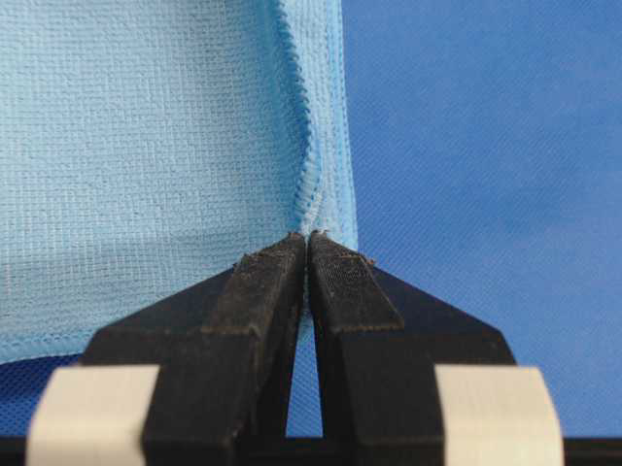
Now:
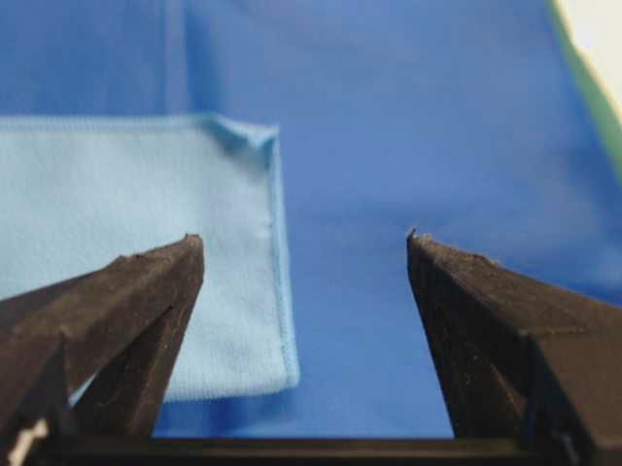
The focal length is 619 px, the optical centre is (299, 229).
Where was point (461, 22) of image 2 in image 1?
out of view
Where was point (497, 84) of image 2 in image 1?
out of view
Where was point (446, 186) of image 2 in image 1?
out of view
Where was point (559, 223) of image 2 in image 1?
out of view
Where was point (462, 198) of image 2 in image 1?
out of view
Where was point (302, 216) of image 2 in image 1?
out of view
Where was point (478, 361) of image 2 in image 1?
on the gripper
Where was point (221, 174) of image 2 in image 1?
out of view
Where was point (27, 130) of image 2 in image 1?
out of view
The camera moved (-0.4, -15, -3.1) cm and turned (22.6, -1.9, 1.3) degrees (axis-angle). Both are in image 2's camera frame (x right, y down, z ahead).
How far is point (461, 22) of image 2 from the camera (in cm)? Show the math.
Same point in image 1: out of view, so can't triangulate
Depth ≈ 40.3 cm
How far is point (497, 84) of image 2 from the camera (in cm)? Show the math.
Same point in image 1: out of view, so can't triangulate
Depth ≈ 38.5 cm
